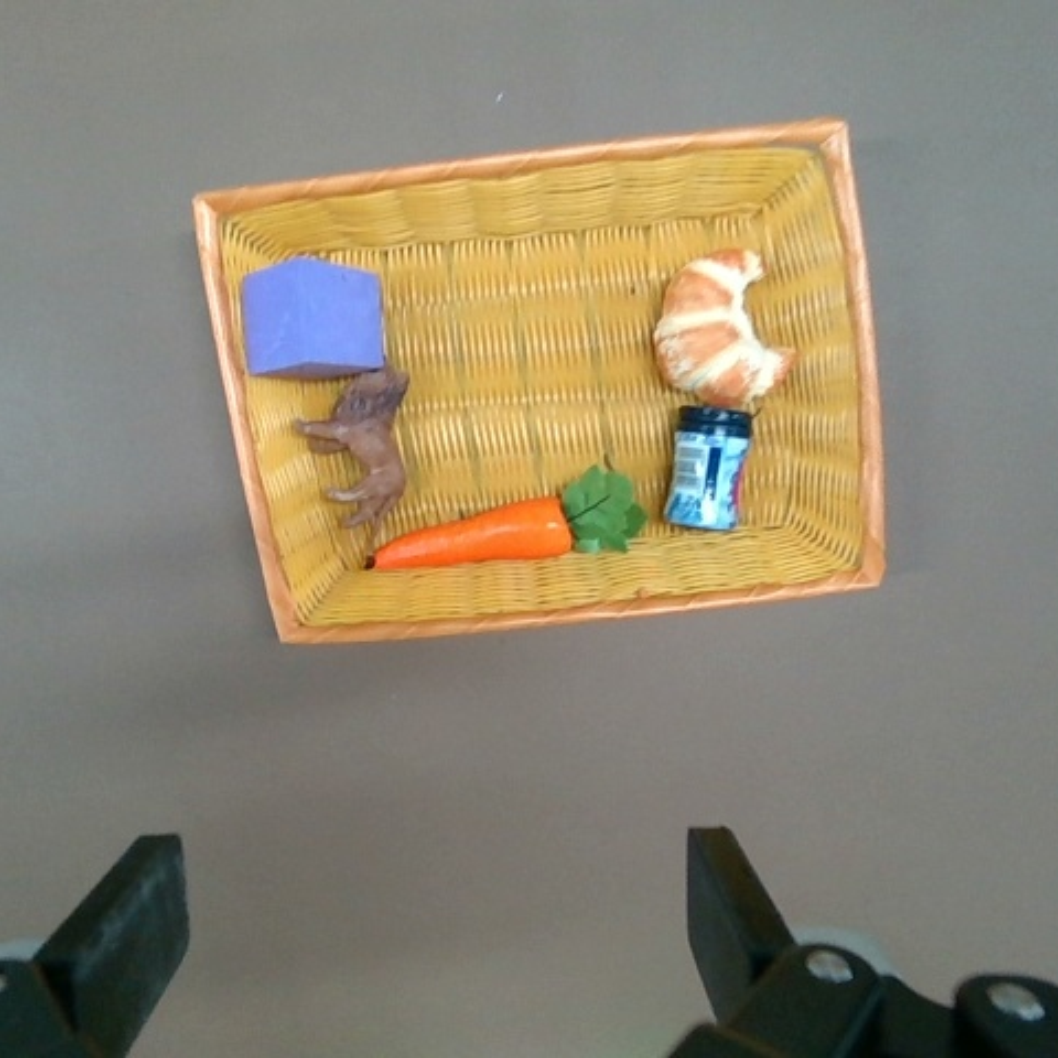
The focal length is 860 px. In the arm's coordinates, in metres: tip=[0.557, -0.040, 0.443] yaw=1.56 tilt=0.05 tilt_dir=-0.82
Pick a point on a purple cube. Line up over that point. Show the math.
Purple cube: at (311, 314)
Where the gripper would land: (498, 527)
Offset right in the image ≈ -0.104 m
Offset up in the image ≈ 0.134 m
Image right, in the arm's axes = (cos(yaw), sin(yaw)) = (cos(1.56), sin(1.56)) = (0.011, 1.000)
Image up, in the arm's axes = (-sin(yaw), cos(yaw)) = (-1.000, 0.011)
Move = offset right * image right + offset up * image up = -0.104 * (0.011, 1.000) + 0.134 * (-1.000, 0.011) = (-0.135, -0.103) m
New position = tip + move = (0.557, -0.040) + (-0.135, -0.103) = (0.422, -0.143) m
Length of the move = sqrt((-0.135)^2 + (-0.103)^2) = 0.170 m
Lined up before moving (within 0.02 m)? 0.170 >= 0.02, so no
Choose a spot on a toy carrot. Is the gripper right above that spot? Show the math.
Toy carrot: at (591, 516)
Where the gripper would land: (498, 527)
Offset right in the image ≈ 0.062 m
Offset up in the image ≈ 0.008 m
Image right, in the arm's axes = (cos(yaw), sin(yaw)) = (cos(1.56), sin(1.56)) = (0.011, 1.000)
Image up, in the arm's axes = (-sin(yaw), cos(yaw)) = (-1.000, 0.011)
Move = offset right * image right + offset up * image up = 0.062 * (0.011, 1.000) + 0.008 * (-1.000, 0.011) = (-0.007, 0.062) m
New position = tip + move = (0.557, -0.040) + (-0.007, 0.062) = (0.550, 0.022) m
Length of the move = sqrt((-0.007)^2 + 0.062^2) = 0.062 m
Lined up (within 0.02 m)? 0.062 >= 0.02, so no
